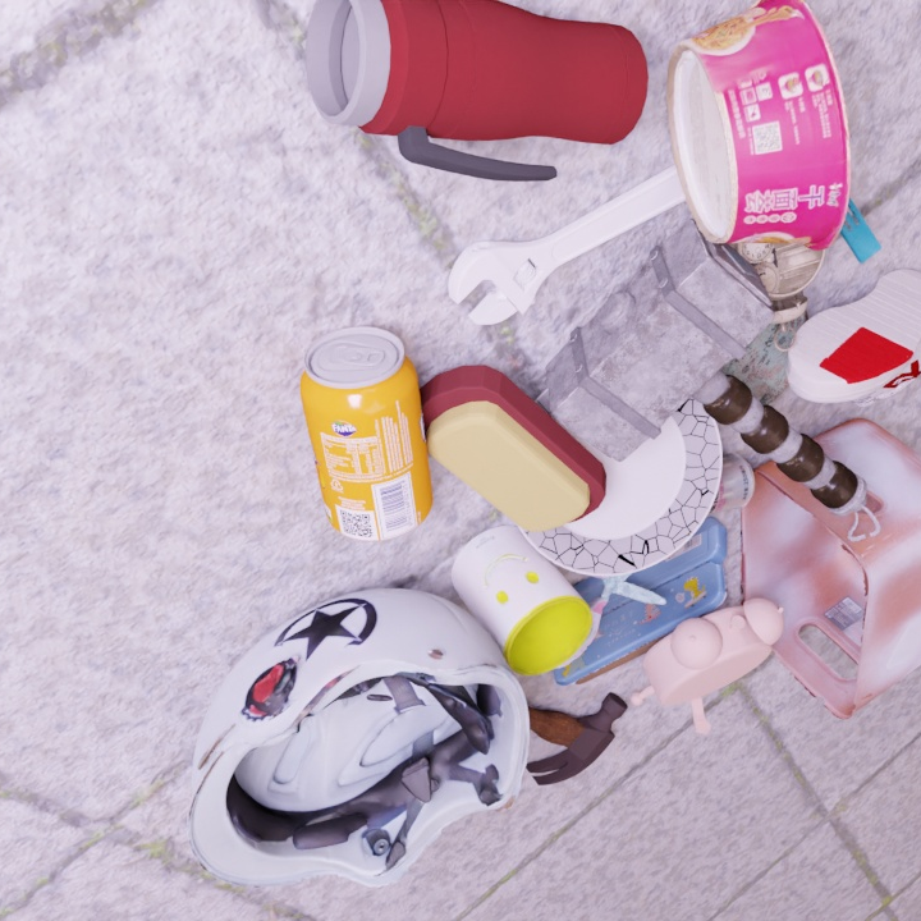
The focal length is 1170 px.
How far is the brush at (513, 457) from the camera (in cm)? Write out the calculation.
Edge pixels: (428, 380), (584, 515)
Physical span across the view: about 15.8 cm
Apparent span = sqrt((584 - 428)^2 + (515 - 380)^2) = 206 px
Distance from the camera = focal length * physical span / apparent span = 1170 * 15.8 / 206 = 89.7 cm
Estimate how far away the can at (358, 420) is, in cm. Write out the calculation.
Edge pixels: (352, 327), (379, 540)
Physical span across the view: about 15.2 cm
Apparent span = sqrt((379 - 352)^2 + (540 - 327)^2) = 215 px
Distance from the camera = focal length * physical span / apparent span = 1170 * 15.2 / 215 = 82.7 cm
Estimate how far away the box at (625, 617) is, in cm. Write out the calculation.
Edge pixels: (554, 671), (726, 584)
Physical span across the view: about 19.2 cm
Apparent span = sqrt((726 - 554)^2 + (671 - 584)^2) = 193 px
Distance from the camera = focal length * physical span / apparent span = 1170 * 19.2 / 193 = 116.4 cm
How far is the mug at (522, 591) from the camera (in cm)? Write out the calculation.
Edge pixels: (476, 535), (569, 661)
Physical span across the view: about 13.3 cm
Apparent span = sqrt((569 - 476)^2 + (661 - 535)^2) = 157 px
Distance from the camera = focal length * physical span / apparent span = 1170 * 13.3 / 157 = 99.1 cm
